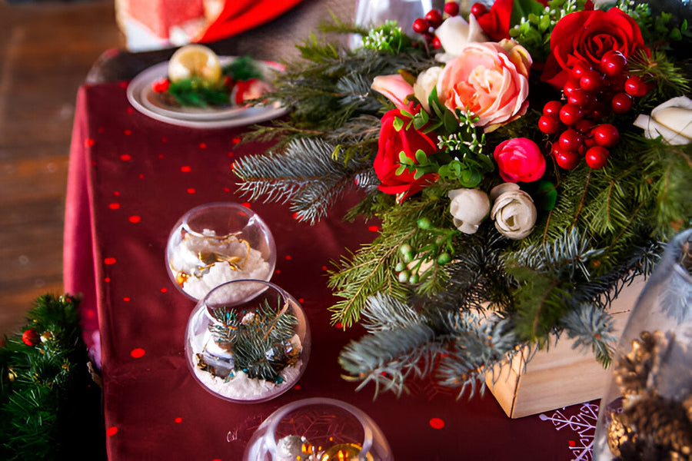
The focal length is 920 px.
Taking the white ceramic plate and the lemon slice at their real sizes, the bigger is the white ceramic plate.
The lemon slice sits 1436 millimeters from the camera.
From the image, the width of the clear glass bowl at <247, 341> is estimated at 122 millimeters.
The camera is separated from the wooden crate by 907 millimeters.
